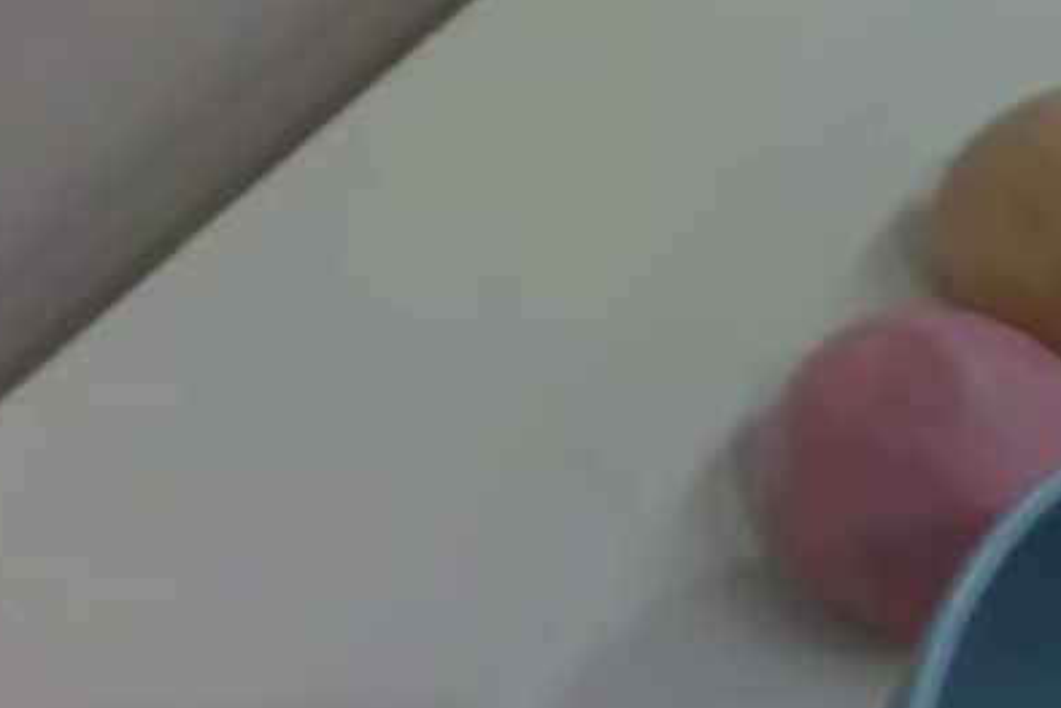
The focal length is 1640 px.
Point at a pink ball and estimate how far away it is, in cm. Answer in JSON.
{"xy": [924, 422], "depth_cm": 29.9}
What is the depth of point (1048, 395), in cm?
30.1
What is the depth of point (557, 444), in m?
0.351
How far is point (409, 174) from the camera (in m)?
0.402
